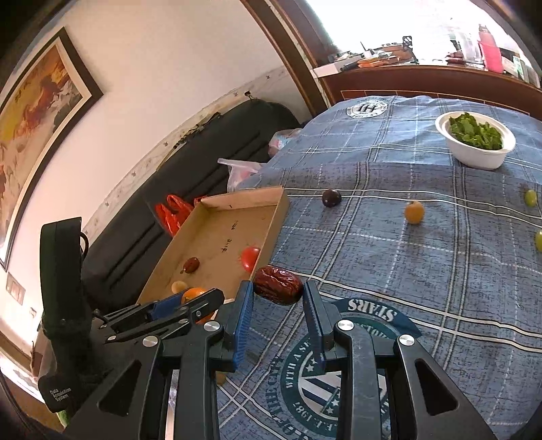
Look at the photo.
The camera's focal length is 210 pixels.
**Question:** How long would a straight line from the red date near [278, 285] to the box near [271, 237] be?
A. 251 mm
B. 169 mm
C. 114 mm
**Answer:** B

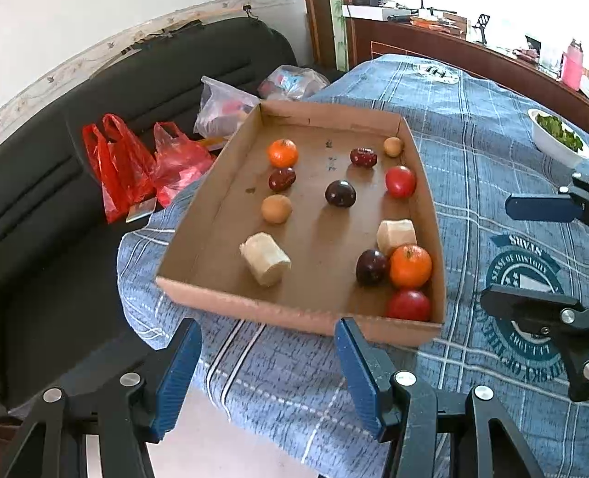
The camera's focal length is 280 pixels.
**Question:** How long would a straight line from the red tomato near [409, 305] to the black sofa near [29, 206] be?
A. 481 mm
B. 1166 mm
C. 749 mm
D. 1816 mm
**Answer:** B

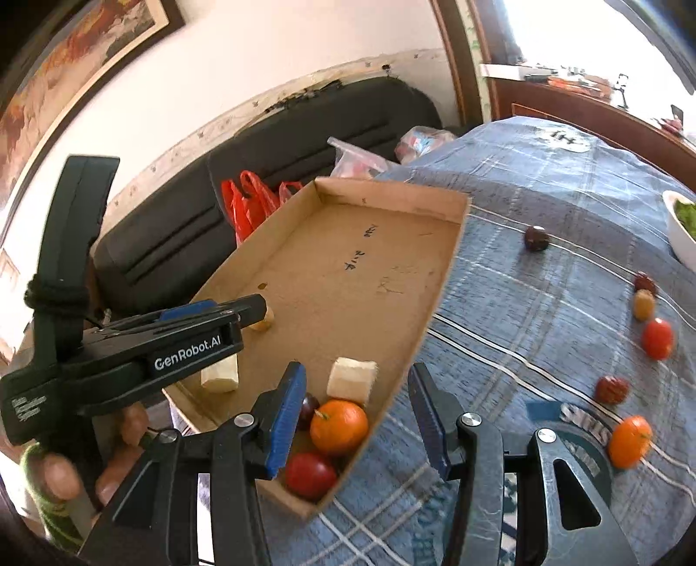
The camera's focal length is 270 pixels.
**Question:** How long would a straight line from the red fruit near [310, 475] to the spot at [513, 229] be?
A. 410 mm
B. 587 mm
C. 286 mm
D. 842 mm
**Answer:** C

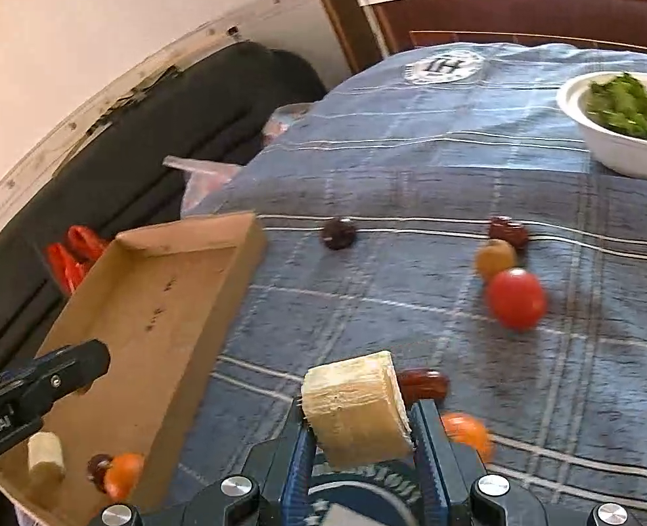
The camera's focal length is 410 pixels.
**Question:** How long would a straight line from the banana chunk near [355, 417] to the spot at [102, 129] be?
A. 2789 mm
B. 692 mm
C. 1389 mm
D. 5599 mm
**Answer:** C

